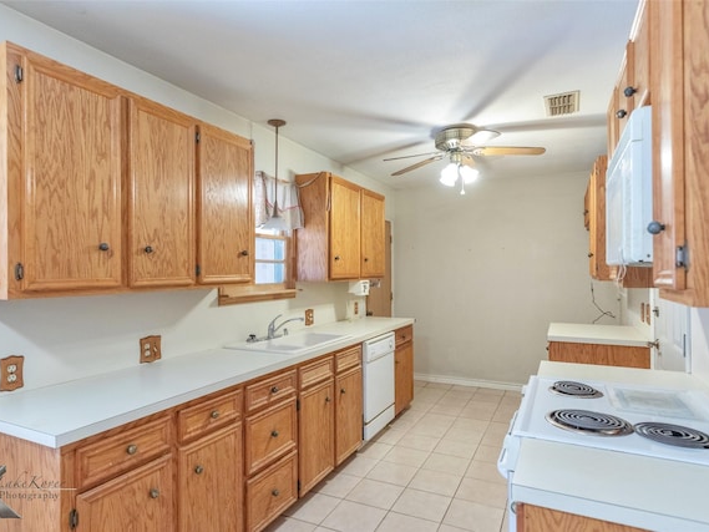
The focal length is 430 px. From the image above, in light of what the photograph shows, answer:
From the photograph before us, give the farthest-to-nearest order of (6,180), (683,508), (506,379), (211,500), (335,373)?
(506,379), (335,373), (211,500), (6,180), (683,508)

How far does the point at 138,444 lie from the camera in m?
1.56

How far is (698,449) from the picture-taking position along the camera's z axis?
4.04 feet

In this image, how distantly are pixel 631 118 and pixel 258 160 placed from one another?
2.48 meters

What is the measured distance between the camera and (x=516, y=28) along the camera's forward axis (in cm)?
186

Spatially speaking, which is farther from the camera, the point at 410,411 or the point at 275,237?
the point at 410,411

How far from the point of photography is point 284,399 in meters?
2.39

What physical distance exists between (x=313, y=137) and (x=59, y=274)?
2.20 m

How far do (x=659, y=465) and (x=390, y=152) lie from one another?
3065 mm

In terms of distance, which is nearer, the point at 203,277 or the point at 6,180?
the point at 6,180

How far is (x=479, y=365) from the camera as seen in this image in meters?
5.12

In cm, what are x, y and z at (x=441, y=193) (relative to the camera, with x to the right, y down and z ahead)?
(105, -87, 527)

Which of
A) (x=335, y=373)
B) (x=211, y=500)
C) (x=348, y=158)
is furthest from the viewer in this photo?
(x=348, y=158)

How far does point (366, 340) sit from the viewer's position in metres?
3.35

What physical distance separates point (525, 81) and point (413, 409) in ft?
10.3

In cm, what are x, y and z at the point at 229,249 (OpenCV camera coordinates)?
(-69, -9, 237)

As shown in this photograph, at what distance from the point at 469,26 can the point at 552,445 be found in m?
1.64

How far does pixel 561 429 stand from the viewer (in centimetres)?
139

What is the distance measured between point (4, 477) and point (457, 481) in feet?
8.04

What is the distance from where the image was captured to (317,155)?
380 cm

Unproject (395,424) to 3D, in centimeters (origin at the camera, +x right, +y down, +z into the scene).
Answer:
(37, 143, 393)

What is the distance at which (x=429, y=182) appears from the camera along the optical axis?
5028 millimetres
